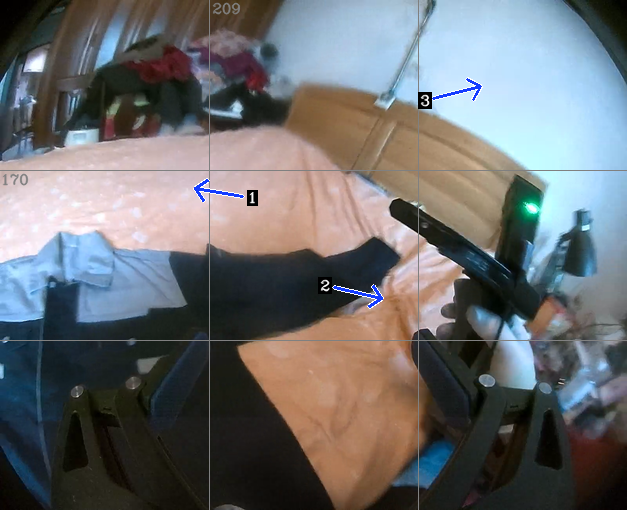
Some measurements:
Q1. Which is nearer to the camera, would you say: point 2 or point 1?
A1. point 2

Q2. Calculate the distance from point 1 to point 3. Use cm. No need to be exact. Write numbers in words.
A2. one hundred fifteen centimetres

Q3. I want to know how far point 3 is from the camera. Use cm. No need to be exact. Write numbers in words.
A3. sixty-two centimetres

